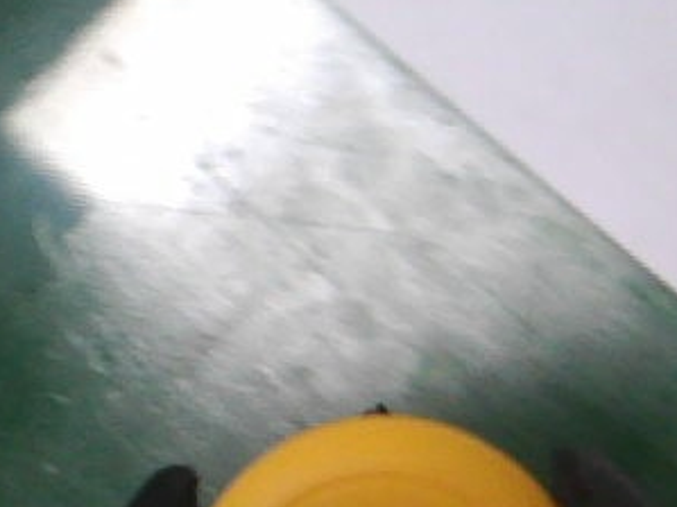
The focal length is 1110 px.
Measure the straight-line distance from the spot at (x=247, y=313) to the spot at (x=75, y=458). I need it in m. 0.038
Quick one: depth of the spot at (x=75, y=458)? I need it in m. 0.190
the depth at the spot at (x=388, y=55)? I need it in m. 0.197
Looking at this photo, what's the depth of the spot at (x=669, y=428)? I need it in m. 0.181
